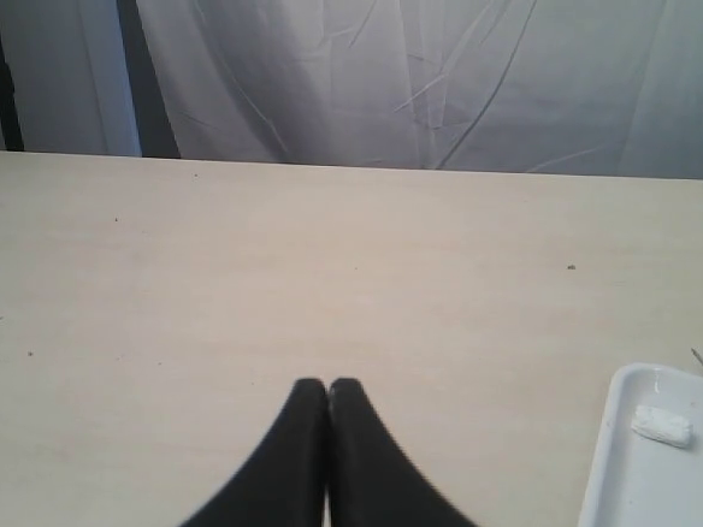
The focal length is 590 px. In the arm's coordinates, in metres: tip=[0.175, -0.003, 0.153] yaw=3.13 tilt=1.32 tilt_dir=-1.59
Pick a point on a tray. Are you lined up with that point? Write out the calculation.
Tray: at (644, 517)
Going straight down, the gripper lands: below the picture
Offset right in the picture: about 0.163 m
Offset up in the picture: about 0.089 m
Picture right, in the arm's axes = (cos(yaw), sin(yaw)) = (cos(3.13), sin(3.13)) = (-1.000, 0.012)
Picture up, in the arm's axes = (-sin(yaw), cos(yaw)) = (-0.012, -1.000)
Move = offset right * picture right + offset up * picture up = 0.163 * (-1.000, 0.012) + 0.089 * (-0.012, -1.000) = (-0.164, -0.087) m
Target = tip + move = (0.175, -0.003) + (-0.164, -0.087) = (0.011, -0.090) m
Distance to move = sqrt((-0.164)^2 + (-0.087)^2) = 0.186 m
Lined up (within 0.02 m)? 0.186 >= 0.02, so no
